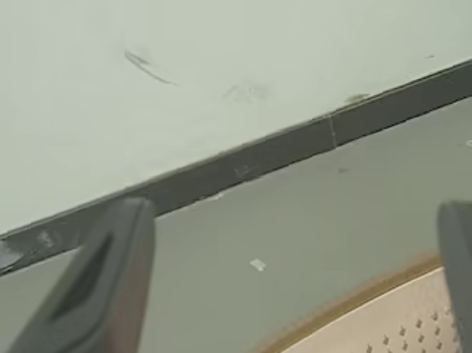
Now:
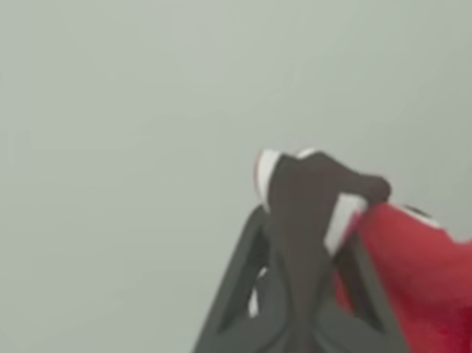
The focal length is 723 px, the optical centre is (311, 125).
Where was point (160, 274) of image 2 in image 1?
out of view
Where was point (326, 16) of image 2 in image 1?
out of view
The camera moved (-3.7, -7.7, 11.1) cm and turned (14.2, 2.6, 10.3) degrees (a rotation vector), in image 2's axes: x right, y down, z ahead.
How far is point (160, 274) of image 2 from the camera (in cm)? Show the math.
In image 1: out of view, so can't triangulate
Depth ≈ 49.9 cm
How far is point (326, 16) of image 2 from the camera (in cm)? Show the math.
In image 1: out of view, so can't triangulate
Depth ≈ 48.5 cm
